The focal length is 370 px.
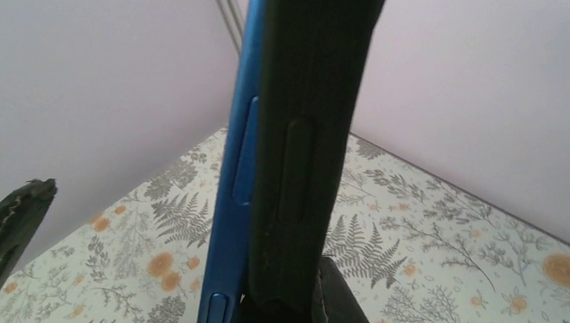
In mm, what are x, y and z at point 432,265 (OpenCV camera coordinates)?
(180, 126, 451)

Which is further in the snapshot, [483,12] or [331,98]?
[483,12]

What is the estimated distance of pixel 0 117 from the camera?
1.933ft

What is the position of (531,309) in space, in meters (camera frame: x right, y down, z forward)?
(0.260, 0.156, 0.388)

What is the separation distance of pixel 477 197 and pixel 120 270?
537 mm

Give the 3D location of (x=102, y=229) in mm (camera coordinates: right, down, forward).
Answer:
(-322, 118, 661)

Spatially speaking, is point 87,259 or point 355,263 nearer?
point 355,263

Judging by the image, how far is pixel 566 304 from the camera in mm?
382

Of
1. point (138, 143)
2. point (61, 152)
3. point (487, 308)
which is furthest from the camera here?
point (138, 143)

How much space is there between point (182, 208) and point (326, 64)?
62.9 cm

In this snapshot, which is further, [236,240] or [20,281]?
[20,281]

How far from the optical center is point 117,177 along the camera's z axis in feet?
2.47

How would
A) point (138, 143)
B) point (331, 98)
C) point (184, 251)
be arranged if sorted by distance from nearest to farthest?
1. point (331, 98)
2. point (184, 251)
3. point (138, 143)

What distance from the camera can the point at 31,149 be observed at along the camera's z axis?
0.64m

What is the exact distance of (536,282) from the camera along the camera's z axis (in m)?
0.40

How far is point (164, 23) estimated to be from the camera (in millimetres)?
676

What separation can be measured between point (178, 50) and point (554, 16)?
23.88 inches

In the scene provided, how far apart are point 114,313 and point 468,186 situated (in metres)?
0.53

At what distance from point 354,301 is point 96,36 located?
26.86 inches

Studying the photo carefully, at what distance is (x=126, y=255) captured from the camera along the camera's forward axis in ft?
1.97

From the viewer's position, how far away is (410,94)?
48.7cm

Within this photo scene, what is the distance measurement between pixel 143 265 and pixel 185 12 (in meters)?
0.45

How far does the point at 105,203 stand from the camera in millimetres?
761
